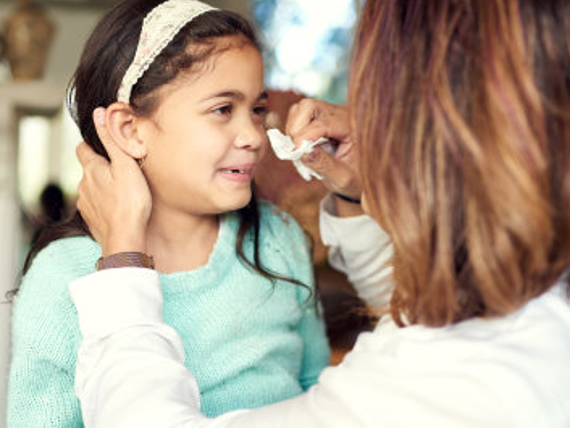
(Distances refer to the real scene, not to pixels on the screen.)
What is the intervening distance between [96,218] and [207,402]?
292mm

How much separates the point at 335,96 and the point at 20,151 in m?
1.29

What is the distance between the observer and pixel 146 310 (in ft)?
2.73

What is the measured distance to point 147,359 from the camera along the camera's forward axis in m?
0.77

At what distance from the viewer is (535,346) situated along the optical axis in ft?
2.19

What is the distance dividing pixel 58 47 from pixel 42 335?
1.79m

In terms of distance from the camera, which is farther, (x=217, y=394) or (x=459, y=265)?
(x=217, y=394)

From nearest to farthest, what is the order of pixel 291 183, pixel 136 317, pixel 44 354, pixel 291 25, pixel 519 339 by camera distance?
pixel 519 339, pixel 136 317, pixel 44 354, pixel 291 183, pixel 291 25

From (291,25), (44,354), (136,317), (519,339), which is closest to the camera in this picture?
(519,339)

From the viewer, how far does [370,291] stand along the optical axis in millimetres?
1245

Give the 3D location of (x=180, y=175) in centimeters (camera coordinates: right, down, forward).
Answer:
(-14, -5, 111)

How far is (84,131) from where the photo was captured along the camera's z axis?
1180 mm

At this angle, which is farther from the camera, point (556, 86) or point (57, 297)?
point (57, 297)

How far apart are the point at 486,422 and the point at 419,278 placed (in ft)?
0.42

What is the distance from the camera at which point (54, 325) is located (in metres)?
1.04

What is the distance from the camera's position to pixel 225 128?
3.61 feet

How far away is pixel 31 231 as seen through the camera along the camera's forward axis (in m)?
2.51

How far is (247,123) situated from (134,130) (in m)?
0.16

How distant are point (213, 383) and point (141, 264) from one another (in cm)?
28

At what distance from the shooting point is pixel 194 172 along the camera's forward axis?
3.61 feet

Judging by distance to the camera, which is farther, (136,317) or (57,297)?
(57,297)

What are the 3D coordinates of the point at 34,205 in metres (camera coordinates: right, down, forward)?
(-0.77, -0.02, 2.52)

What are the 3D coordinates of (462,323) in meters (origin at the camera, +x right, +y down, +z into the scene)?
(0.15, 0.09, 0.70)
